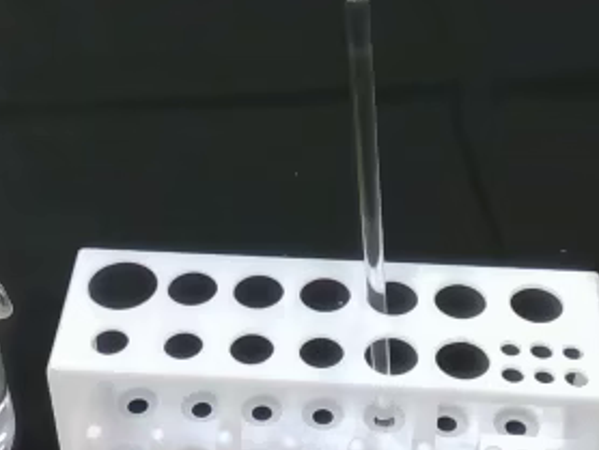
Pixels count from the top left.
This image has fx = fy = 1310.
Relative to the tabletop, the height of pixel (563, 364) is 8.8 centimeters.
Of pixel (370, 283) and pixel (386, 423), pixel (370, 283) is higher.
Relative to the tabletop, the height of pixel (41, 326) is 0.0 centimeters.
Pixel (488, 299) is 8.9 centimeters above the tabletop.
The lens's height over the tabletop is 49.8 centimeters.
